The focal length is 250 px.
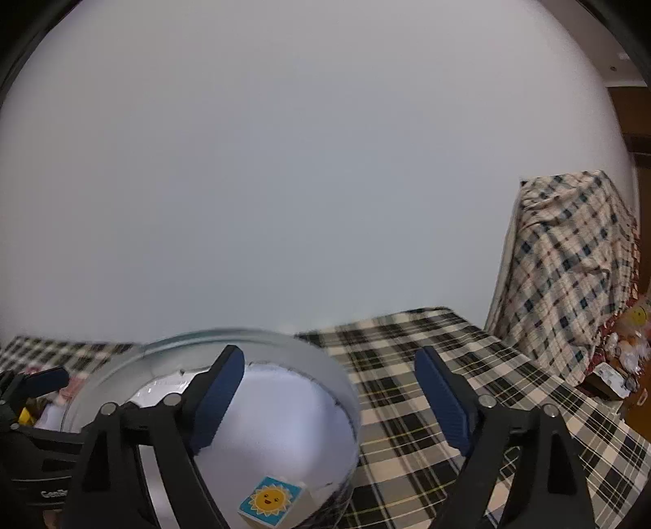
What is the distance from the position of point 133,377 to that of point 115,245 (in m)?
0.240

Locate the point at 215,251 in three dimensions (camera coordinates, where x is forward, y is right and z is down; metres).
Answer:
(0.352, -0.172, -0.044)

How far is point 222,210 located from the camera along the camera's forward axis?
0.339 meters

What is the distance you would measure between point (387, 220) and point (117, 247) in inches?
18.41

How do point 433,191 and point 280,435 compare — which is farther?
point 433,191

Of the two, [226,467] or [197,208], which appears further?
[197,208]

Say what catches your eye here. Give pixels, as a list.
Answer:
- sun block (275, 503)

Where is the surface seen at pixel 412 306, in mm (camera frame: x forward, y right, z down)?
(457, 162, 50)

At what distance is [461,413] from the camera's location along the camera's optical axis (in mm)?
63

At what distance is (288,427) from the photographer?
0.669ft

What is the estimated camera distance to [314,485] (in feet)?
0.459

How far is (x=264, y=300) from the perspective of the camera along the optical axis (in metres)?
0.389

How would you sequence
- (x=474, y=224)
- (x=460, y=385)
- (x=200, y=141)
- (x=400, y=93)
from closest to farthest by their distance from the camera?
(x=460, y=385) < (x=200, y=141) < (x=400, y=93) < (x=474, y=224)

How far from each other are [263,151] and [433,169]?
0.294 metres

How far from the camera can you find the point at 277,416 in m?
0.218

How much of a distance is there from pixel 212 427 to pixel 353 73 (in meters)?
0.472

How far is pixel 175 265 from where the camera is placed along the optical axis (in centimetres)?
34.2

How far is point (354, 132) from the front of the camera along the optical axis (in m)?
0.345
